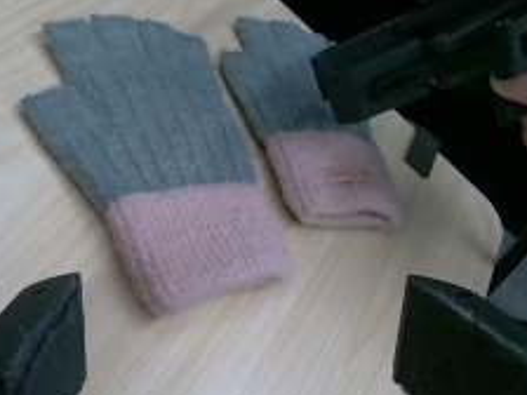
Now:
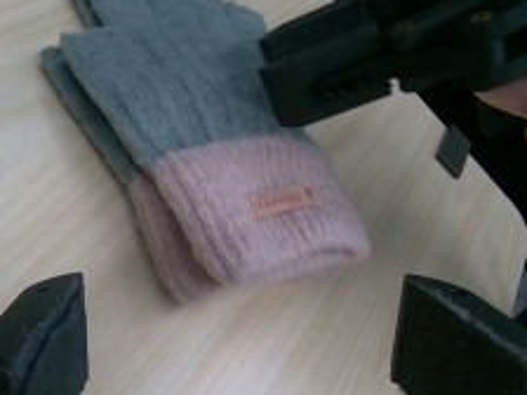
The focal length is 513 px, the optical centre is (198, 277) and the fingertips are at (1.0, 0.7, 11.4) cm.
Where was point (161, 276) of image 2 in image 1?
[137, 292]
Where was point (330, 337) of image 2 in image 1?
[302, 336]
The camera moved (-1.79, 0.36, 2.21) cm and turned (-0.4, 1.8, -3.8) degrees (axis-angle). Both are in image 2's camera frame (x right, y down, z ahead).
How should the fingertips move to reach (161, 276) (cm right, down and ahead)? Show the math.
In image 1: (137, 292)
Lens distortion: small
Corrected for the turn = (137, 292) rotated by (0.4, -1.8, 3.8) degrees = (120, 284)
Disparity in x = 120 − 161 = -41 px
Pixels from centre = 120 − 198 = -78 px
Depth = (focal length × move right − pixels from centre × move ahead) / disparity = (513 × (-1.79) − (-78) × 2.21) / (-41) = (-918.27 − (-172.38)) / (-41) = -745.89 / (-41) = 18.2 cm
Right of the camera = (x − centre x) × depth / focal length = (161 − 198) × 18.2 / 513 = -1.3 cm
Down from the camera = (y − centre y) × depth / focal length = (276 − 277) × 18.2 / 513 = 0.0 cm
From the fingertips = (right, down, depth) − fingertips = (-1.3, 0.0, 18.2) − (1.0, 0.7, 11.4) = (-2.3, -0.7, 6.8) cm
Between the fingers? no
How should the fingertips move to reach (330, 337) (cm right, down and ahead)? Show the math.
In image 1: (302, 336)
Lens distortion: small
Corrected for the turn = (302, 336) rotated by (0.4, -1.8, 3.8) degrees = (281, 338)
Disparity in x = 281 − 330 = -49 px
Pixels from centre = 281 − 198 = 83 px
Depth = (focal length × move right − pixels from centre × move ahead) / disparity = (513 × (-1.79) − 83 × 2.21) / (-49) = (-918.27 − 183.43) / (-49) = -1101.7 / (-49) = 22.5 cm
Right of the camera = (x − centre x) × depth / focal length = (330 − 198) × 22.5 / 513 = 5.8 cm
Down from the camera = (y − centre y) × depth / focal length = (337 − 277) × 22.5 / 513 = 2.6 cm
From the fingertips = (right, down, depth) − fingertips = (5.8, 2.6, 22.5) − (1.0, 0.7, 11.4) = (4.8, 1.9, 11.1) cm
Between the fingers? no
